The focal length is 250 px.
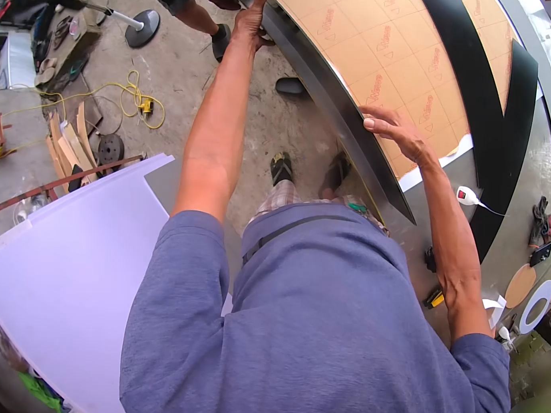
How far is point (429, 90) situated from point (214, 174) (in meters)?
0.531

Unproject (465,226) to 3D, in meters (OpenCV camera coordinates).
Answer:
(0.302, 0.029, 0.306)

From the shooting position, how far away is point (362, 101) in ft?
1.602

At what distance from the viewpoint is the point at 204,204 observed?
0.810 ft

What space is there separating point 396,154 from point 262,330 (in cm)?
49.8

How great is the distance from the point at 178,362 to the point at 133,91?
1539 mm

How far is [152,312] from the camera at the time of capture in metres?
0.161

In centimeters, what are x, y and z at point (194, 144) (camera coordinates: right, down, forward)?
(-10.3, -7.9, 29.1)

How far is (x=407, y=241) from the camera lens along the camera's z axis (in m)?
0.584

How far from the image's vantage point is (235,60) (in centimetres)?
33.6

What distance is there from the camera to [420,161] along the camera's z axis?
36.1 centimetres

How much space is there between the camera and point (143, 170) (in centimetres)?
104.5

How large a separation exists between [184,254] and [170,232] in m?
0.032

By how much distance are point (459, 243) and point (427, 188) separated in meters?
0.112

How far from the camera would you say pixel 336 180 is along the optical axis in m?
1.256

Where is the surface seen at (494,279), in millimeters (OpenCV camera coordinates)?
(785, 259, 590)

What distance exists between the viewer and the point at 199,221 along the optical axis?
0.757ft
